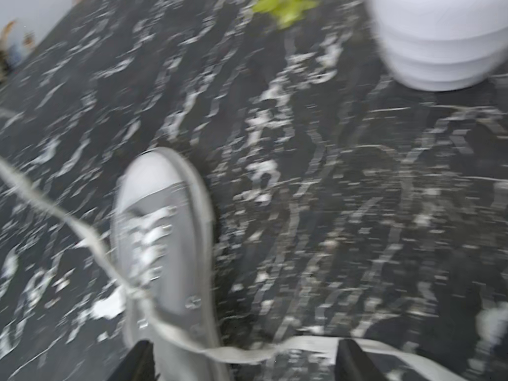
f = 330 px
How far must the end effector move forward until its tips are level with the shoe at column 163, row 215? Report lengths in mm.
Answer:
165
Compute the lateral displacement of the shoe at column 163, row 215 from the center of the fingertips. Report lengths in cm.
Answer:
left by 7.5
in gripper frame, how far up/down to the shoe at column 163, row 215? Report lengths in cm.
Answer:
down by 6.7
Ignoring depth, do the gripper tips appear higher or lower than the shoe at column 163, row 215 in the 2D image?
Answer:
lower
